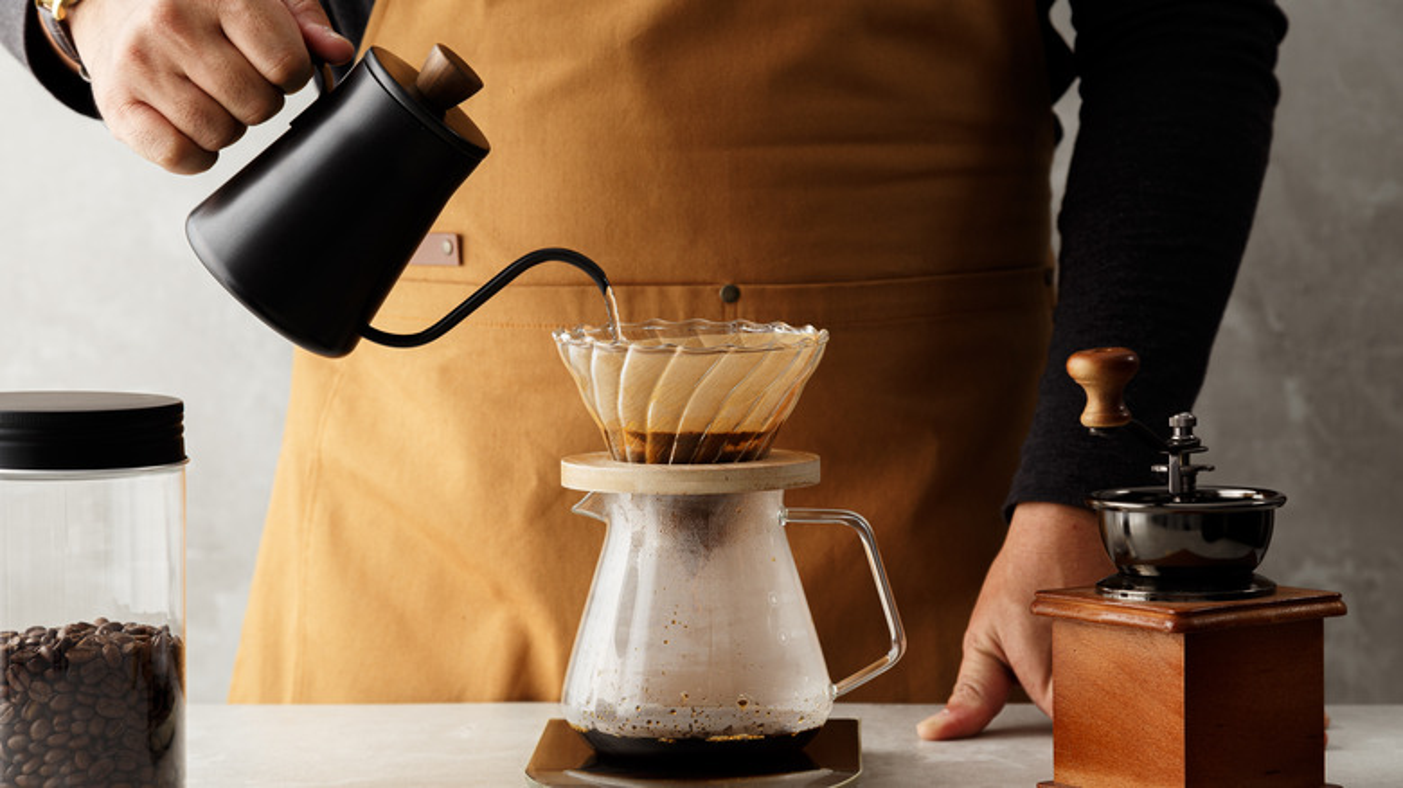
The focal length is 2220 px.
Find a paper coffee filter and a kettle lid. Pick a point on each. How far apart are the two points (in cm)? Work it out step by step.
Paper coffee filter: at (691, 385), depth ≈ 96.9 cm
Kettle lid: at (434, 94), depth ≈ 95.2 cm
Offset in the image plane ≈ 16.6 cm
Depth offset = 96.9 − 95.2 = 1.7 cm
Distance = √(offset in the image plane² + depth offset²) = √(16.6² + 1.7²) = 16.7 cm
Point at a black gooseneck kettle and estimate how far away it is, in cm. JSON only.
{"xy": [351, 204], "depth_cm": 95.5}
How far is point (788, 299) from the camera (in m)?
1.327
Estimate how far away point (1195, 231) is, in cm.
127.4
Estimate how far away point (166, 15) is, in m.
1.039
